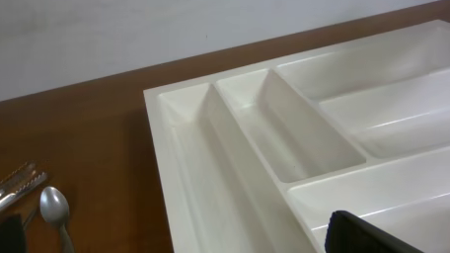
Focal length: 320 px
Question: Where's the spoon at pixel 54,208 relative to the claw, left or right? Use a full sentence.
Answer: Aligning the TCP with the spoon at pixel 54,208 requires a shift to the left.

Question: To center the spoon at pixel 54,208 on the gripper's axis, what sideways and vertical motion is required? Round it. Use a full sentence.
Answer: Aligning the claw with the spoon at pixel 54,208 in the gripper frame takes 0.12 meters to the left and 0.15 meters down.

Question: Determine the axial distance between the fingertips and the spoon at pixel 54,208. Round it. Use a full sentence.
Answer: The axial distance from the jaws to the spoon at pixel 54,208 is 0.18 meters.

